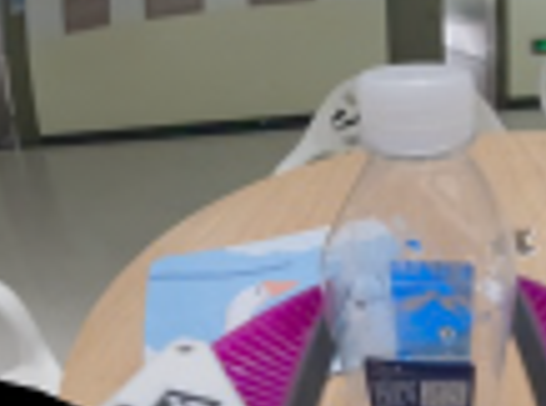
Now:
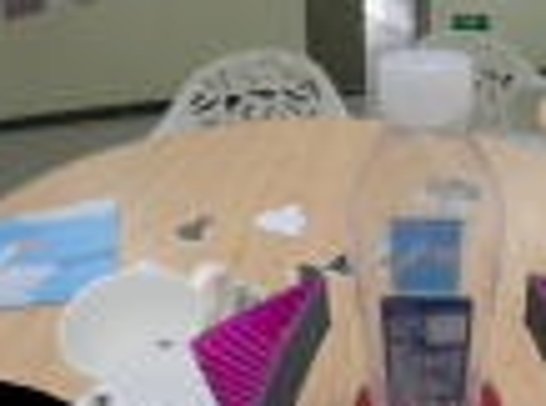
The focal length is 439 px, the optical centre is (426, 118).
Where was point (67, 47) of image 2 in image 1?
[135, 63]
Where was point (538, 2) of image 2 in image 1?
out of view
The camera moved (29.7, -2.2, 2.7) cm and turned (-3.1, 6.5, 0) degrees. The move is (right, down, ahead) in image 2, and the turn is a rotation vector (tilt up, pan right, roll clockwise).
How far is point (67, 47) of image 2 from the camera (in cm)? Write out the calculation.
Same point in image 1: (135, 63)
Lens distortion: too large to triangulate
Depth ≈ 296.3 cm
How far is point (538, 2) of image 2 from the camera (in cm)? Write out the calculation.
Same point in image 1: out of view, so can't triangulate
Depth ≈ 452.9 cm
